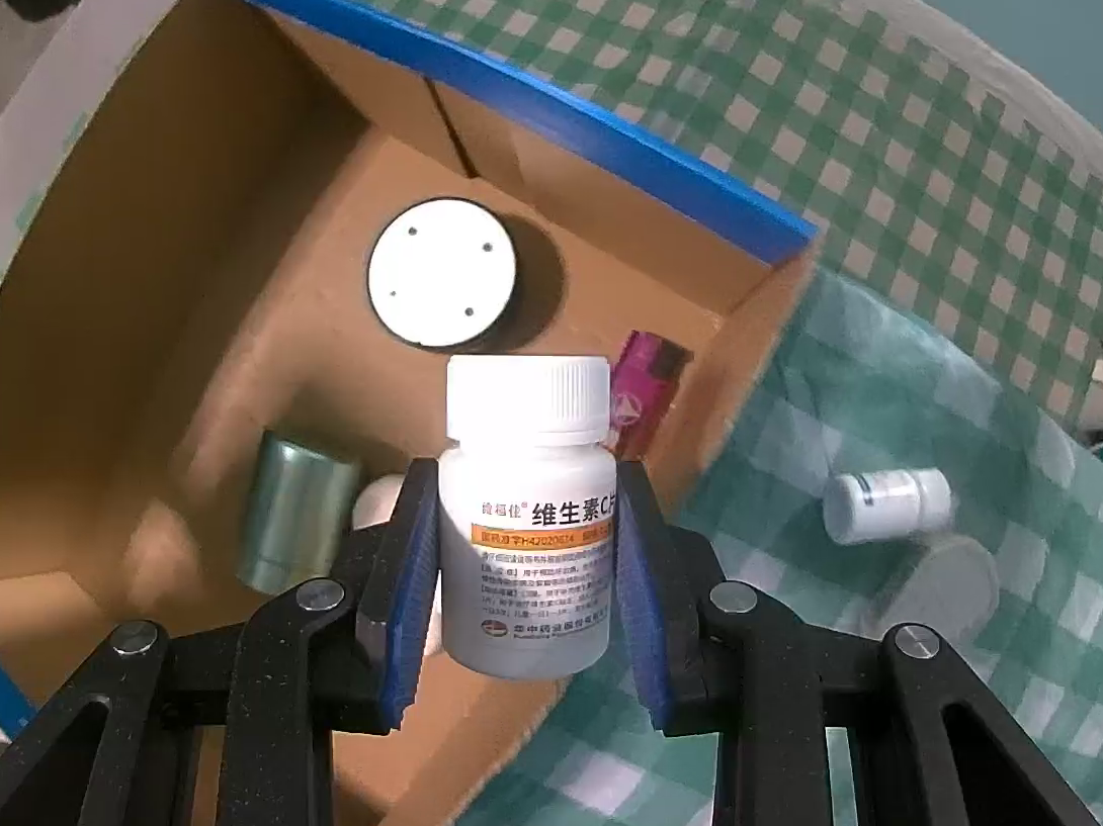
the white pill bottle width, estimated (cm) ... 2.8
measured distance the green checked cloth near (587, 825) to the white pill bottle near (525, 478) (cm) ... 23.4
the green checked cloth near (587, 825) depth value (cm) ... 21.1
